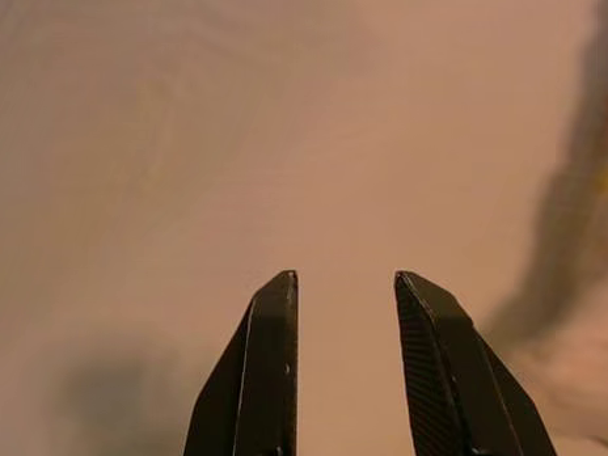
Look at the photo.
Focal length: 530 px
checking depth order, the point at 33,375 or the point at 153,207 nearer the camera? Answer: The point at 33,375
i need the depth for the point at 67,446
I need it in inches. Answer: 15.4 inches
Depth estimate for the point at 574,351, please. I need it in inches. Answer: 11.3 inches
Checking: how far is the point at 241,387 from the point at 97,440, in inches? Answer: 14.5 inches
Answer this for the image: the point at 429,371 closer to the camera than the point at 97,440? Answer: Yes
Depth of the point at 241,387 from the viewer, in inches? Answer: 3.0 inches
